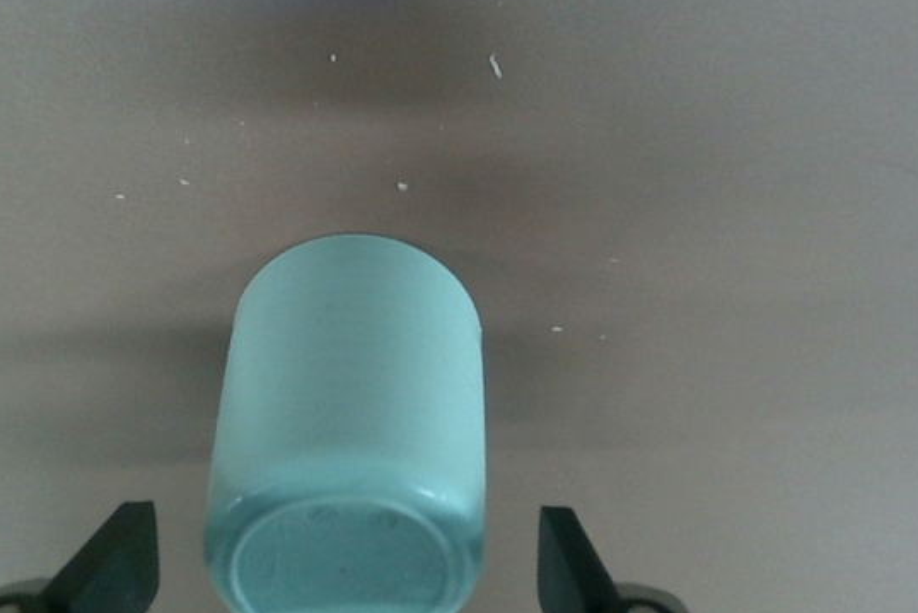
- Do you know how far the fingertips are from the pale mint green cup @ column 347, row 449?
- 51 millimeters
